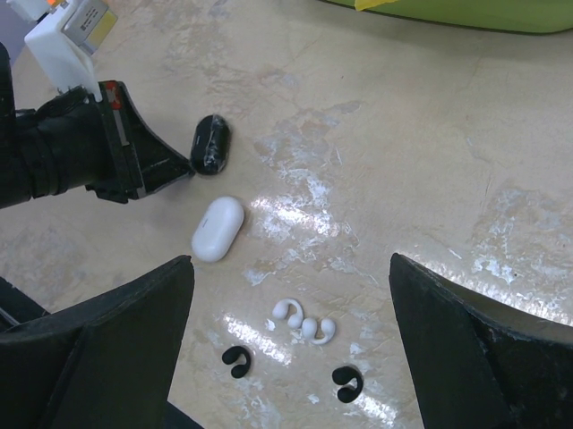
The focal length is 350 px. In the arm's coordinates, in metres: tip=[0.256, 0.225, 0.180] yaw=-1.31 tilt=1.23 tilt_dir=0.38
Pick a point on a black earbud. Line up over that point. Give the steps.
Black earbud: at (345, 374)
Spot straight below the gripper: (357, 301)
Offset right in the image ≈ -0.012 m
Offset up in the image ≈ -0.058 m
Image right, in the arm's axes = (cos(yaw), sin(yaw)) = (cos(-1.31), sin(-1.31)) = (0.258, -0.966)
Image up, in the arm's axes = (-sin(yaw), cos(yaw)) = (0.966, 0.258)
Move = offset right · image right + offset up · image up = -0.012 · (0.258, -0.966) + (-0.058) · (0.966, 0.258) = (-0.059, -0.003) m
New position = tip + move = (0.256, 0.225) + (-0.059, -0.003) = (0.197, 0.222) m
Length of the move = √((-0.059)² + (-0.003)²) = 0.059 m
Lined up already (within 0.02 m)? 0.059 ≥ 0.02, so no
